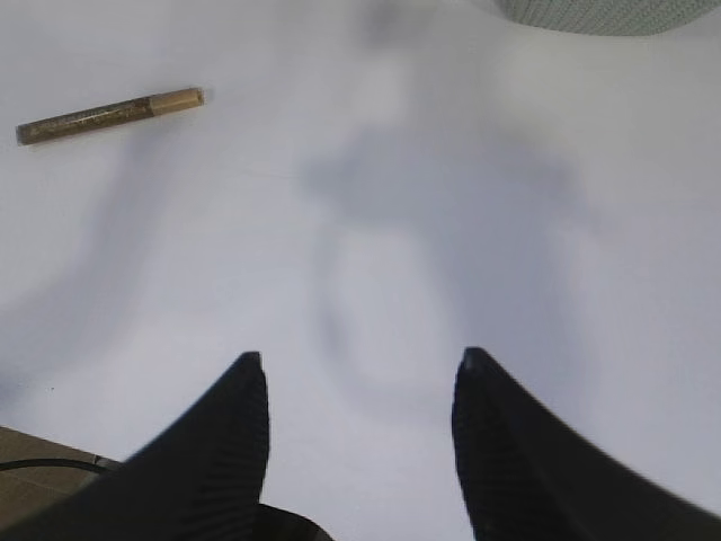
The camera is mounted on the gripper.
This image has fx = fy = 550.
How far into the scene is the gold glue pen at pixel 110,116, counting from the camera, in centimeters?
Along the camera's viewing axis, the gold glue pen at pixel 110,116 is 37.3cm out.

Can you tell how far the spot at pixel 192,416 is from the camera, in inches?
In camera coordinates, the spot at pixel 192,416 has a depth of 3.5in.

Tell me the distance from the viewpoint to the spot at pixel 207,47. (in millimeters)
The distance from the camera to the spot at pixel 207,47 is 383mm.

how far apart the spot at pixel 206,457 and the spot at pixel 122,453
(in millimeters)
Taking depth into account, the spot at pixel 206,457 and the spot at pixel 122,453 are 339mm apart.

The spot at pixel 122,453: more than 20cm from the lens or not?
yes

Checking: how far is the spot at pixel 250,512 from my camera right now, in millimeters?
The spot at pixel 250,512 lies at roughly 103mm from the camera.

